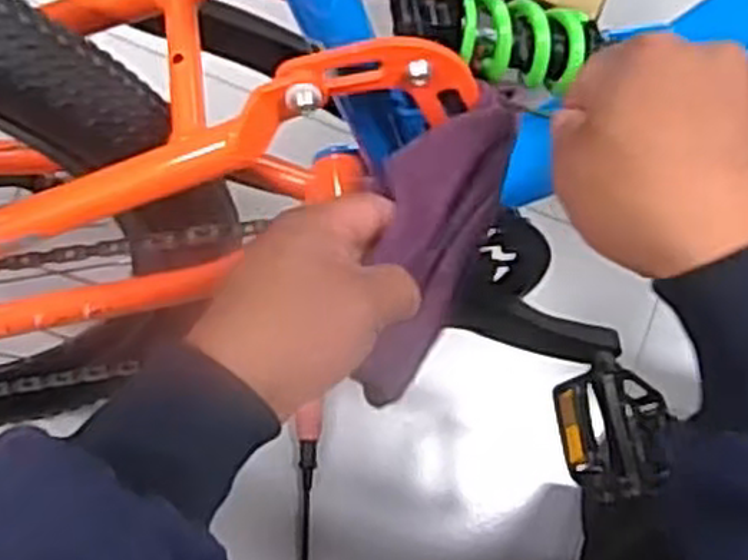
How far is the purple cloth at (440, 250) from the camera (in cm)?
48.8
